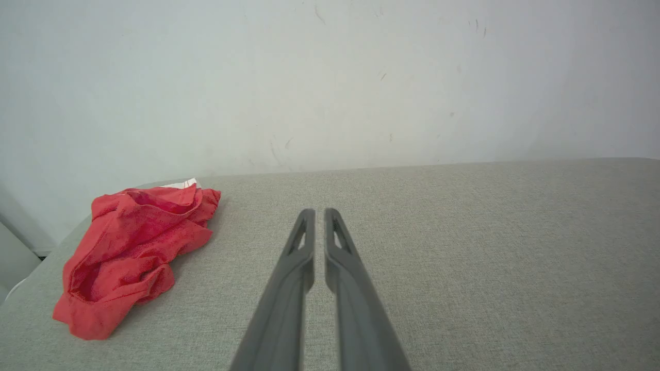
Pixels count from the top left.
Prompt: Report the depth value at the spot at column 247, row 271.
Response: 262 mm

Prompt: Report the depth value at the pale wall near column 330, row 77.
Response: 489 mm

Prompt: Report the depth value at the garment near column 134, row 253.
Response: 245 mm

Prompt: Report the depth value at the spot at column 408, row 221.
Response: 311 mm

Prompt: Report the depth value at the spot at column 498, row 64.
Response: 479 mm

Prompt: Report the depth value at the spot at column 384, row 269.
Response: 253 mm

